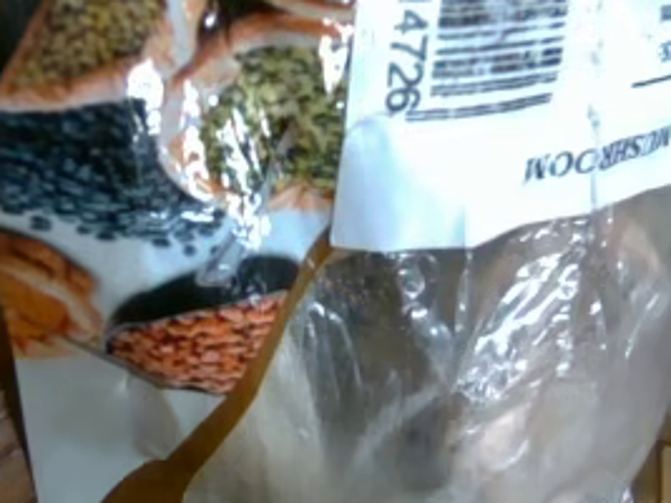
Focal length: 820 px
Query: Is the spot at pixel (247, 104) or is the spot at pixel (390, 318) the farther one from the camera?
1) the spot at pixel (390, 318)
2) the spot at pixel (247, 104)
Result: 1
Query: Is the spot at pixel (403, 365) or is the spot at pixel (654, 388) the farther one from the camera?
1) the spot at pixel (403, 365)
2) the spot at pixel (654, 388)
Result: 2
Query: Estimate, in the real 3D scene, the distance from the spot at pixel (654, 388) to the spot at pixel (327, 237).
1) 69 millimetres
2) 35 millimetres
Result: 1
